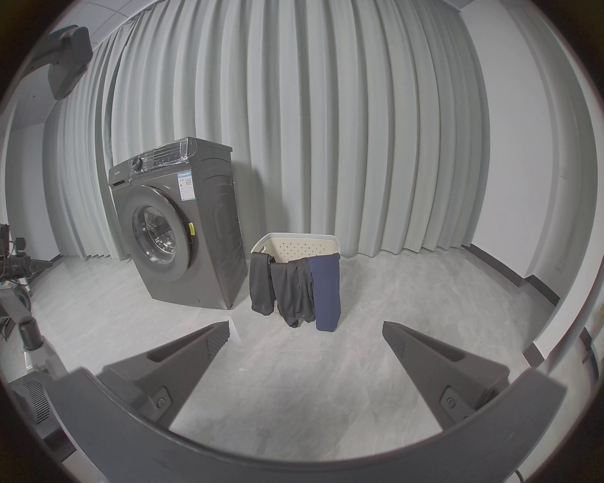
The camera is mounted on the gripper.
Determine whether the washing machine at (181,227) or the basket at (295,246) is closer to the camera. washing machine
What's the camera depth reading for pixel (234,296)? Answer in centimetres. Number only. 88.6
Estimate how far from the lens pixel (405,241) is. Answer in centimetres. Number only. 133.6
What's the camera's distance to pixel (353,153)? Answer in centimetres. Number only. 98.3
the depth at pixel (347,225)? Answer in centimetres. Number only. 119.9
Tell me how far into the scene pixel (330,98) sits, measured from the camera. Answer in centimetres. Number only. 82.2
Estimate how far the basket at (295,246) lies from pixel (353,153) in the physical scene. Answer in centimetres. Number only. 72.1
